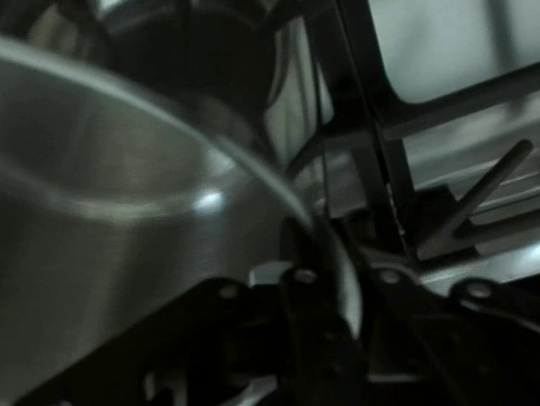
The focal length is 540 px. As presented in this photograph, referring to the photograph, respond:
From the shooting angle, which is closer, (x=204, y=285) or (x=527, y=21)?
(x=204, y=285)

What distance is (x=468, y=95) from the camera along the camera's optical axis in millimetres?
243

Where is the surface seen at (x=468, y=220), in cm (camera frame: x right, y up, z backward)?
(10.9, -1.0, -31.4)

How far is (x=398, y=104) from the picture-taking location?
25.1 cm

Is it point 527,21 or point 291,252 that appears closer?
point 291,252

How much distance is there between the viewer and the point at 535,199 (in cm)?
31.9

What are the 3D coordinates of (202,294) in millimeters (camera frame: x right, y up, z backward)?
(-15, -20, -118)

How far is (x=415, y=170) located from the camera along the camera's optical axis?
0.331 meters

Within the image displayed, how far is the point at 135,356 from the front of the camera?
0.317 ft

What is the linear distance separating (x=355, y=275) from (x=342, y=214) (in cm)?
20.5

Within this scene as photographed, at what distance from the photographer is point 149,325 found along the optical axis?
107 mm

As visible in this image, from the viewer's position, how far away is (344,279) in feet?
0.451

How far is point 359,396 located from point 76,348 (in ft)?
0.549

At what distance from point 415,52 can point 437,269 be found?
0.441ft

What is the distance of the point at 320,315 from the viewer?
0.348 ft

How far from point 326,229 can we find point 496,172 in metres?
0.159

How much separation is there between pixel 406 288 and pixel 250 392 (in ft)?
0.140

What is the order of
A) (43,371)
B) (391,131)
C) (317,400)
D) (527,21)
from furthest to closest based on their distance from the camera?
(527,21) > (391,131) > (43,371) > (317,400)

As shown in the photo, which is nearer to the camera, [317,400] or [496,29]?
[317,400]

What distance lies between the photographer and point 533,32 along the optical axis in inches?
13.72

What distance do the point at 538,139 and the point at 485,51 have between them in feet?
0.227

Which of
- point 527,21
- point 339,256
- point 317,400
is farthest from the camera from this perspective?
point 527,21

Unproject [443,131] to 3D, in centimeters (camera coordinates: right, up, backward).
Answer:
(9.5, 4.0, -31.3)
